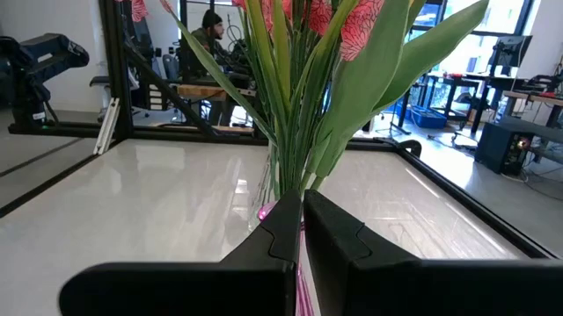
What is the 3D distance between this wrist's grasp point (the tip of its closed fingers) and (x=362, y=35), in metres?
0.072

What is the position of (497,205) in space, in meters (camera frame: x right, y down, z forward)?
(1.876, 0.420, 2.450)

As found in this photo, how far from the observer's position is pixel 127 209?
1.461 ft

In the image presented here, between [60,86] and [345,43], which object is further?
[60,86]

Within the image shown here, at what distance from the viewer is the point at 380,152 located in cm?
78.9

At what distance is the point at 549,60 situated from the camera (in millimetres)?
3510

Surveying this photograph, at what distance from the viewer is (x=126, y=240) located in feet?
1.228

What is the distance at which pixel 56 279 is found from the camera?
308 mm

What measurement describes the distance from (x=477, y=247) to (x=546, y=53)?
4539mm

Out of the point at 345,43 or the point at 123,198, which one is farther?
the point at 123,198

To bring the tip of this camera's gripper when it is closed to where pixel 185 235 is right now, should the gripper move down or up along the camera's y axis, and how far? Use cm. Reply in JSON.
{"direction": "down", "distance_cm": 9.0}

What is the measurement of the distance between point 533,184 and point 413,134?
1.704 m

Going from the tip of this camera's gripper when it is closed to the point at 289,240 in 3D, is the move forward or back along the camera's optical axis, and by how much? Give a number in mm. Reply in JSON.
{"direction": "back", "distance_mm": 43}

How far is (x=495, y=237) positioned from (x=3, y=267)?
66.0 centimetres

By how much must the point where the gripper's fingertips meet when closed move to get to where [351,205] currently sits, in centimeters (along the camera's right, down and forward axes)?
(11.2, 6.6, 39.1)

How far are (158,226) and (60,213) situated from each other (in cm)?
15.4

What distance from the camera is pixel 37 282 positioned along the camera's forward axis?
30.4 centimetres

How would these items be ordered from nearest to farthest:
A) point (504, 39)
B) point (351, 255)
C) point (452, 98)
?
point (351, 255) → point (504, 39) → point (452, 98)

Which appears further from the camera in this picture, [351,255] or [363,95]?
[363,95]

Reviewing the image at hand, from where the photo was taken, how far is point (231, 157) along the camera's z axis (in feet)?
2.247

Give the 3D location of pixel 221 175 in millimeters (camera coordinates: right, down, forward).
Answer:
(-125, 36, 585)

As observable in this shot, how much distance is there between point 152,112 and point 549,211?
10.320 feet

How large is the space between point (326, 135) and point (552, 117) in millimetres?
4767

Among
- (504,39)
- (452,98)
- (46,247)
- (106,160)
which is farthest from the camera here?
(452,98)

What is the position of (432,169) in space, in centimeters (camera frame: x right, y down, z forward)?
(34.5, 2.8, 64.9)

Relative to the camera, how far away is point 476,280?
0.035 metres

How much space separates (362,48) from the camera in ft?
0.391
